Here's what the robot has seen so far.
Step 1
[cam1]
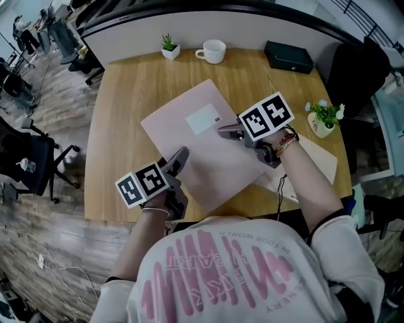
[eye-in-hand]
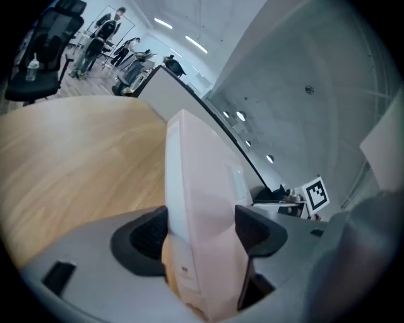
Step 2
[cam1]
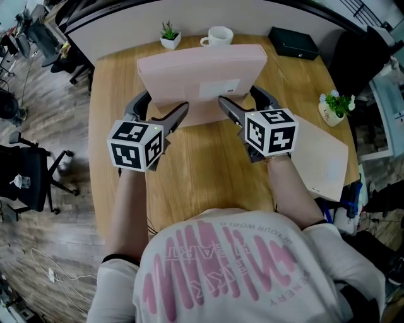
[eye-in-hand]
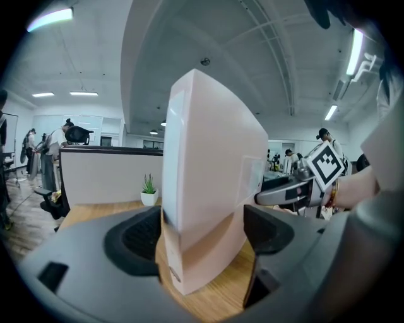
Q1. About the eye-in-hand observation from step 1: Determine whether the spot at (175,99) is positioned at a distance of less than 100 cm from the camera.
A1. yes

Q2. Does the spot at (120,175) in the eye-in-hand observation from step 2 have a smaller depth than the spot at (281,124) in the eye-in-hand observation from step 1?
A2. yes

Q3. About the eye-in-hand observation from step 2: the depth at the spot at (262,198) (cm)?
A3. 14 cm

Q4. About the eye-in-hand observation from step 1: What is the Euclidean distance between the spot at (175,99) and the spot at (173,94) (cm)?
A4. 4 cm

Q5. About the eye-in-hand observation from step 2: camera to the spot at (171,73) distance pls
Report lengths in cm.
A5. 221 cm

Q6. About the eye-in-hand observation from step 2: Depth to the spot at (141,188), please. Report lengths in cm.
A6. 41 cm

